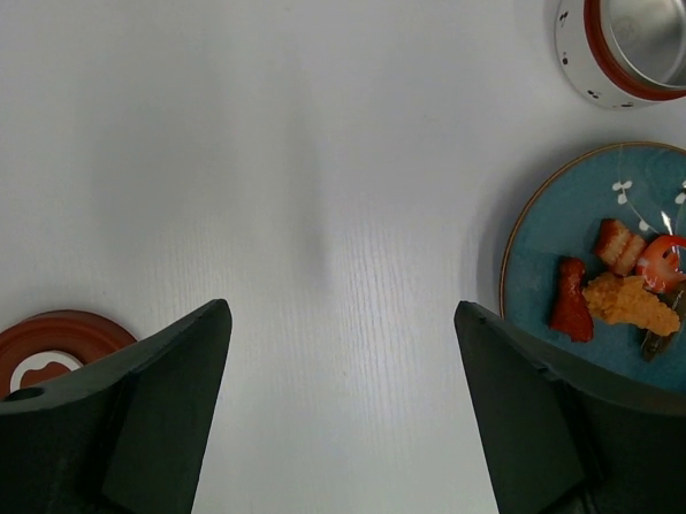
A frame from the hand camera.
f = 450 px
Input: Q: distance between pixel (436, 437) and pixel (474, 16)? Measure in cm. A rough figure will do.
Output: 32
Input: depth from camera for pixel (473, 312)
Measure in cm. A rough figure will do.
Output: 14
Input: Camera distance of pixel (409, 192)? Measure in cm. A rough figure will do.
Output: 33
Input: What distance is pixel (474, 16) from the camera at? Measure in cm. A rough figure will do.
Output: 32
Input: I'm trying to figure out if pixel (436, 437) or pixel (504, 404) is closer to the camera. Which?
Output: pixel (504, 404)
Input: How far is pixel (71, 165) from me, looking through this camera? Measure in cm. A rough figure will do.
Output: 30
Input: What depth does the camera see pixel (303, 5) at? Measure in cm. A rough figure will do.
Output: 31
